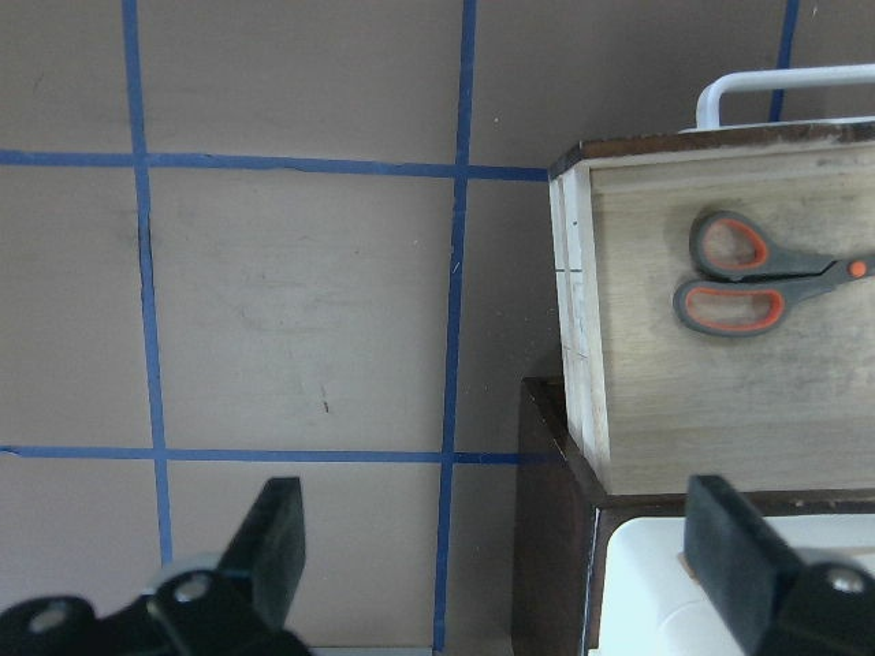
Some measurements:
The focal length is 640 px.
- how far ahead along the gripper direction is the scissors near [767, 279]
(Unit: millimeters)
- Approx. 257 mm.
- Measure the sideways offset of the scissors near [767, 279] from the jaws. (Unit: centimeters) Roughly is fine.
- About 18 cm right, I think.
